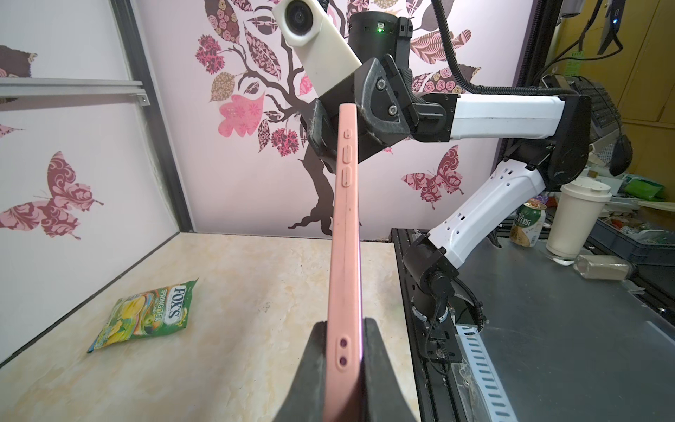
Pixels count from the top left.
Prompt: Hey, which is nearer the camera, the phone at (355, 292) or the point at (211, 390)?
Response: It looks like the phone at (355, 292) is nearer.

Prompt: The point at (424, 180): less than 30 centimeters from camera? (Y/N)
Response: N

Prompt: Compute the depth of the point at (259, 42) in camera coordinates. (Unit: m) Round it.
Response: It's 0.62 meters away.

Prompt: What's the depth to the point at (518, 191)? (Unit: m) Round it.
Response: It's about 0.37 meters away.

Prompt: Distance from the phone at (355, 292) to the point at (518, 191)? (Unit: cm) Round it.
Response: They're about 40 centimeters apart.

